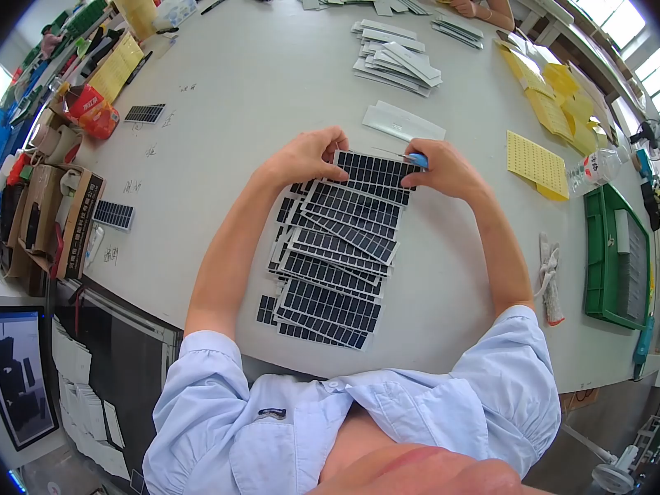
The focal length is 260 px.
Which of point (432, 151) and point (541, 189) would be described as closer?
point (432, 151)

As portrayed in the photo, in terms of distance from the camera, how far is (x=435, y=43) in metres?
0.42

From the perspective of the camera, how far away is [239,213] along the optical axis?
28.8cm

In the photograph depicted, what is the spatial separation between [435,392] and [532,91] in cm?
73.6

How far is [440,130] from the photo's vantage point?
400mm

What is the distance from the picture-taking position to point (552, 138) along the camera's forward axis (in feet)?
1.36

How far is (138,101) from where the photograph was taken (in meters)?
0.39

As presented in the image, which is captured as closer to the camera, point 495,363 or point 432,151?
point 495,363

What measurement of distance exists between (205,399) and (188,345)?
0.08m

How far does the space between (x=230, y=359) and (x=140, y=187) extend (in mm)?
366

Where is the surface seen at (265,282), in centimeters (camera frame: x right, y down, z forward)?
(-9.2, 5.0, 35.5)

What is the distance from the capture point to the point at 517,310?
0.880ft

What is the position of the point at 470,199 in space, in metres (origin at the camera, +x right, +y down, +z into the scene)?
(0.185, -0.065, 0.295)

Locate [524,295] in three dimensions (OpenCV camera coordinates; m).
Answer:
(0.295, 0.071, 0.297)

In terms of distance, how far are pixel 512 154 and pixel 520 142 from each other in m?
0.05

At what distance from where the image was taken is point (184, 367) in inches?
7.36

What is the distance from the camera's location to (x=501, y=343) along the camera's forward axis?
0.744 ft

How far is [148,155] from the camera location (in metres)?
0.38

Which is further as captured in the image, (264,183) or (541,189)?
(541,189)

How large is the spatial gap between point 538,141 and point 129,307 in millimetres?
931

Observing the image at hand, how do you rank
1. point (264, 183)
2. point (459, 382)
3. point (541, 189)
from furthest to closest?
point (541, 189)
point (264, 183)
point (459, 382)

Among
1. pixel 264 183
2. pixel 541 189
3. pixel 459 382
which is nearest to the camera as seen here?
pixel 459 382

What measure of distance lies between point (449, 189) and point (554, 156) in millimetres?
384
